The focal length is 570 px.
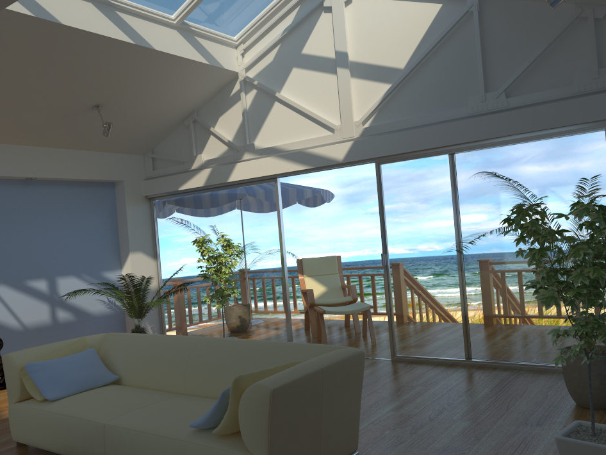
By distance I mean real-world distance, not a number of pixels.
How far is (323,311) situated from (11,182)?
381 centimetres

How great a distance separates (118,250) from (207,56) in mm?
2854

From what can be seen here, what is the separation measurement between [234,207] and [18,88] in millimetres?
2609

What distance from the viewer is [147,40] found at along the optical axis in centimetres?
554

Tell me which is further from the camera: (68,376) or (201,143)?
(201,143)

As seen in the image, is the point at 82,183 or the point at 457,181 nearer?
the point at 457,181

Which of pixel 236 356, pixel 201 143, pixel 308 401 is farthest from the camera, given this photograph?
pixel 201 143

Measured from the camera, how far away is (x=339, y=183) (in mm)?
12656

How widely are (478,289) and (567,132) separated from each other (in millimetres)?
1519

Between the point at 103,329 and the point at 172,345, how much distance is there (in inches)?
144

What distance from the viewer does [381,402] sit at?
4.28 meters

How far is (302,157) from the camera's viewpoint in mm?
6076

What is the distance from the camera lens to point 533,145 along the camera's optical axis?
4.79 m

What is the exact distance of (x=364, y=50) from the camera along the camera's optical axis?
5711mm

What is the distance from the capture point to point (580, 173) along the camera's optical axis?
4595 mm

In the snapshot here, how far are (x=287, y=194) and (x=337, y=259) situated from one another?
3.87 ft

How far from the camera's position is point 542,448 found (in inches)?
126

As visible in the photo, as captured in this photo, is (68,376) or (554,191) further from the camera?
(554,191)

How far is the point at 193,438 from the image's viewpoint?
9.21 ft

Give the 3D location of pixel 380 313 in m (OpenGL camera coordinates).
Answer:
(1.09, -1.19, -7.94)

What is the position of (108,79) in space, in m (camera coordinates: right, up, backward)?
(-1.98, 1.51, -5.77)

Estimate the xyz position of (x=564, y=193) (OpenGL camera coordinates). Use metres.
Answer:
(2.13, 0.27, -4.67)

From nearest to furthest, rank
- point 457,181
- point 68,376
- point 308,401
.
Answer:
point 308,401
point 68,376
point 457,181
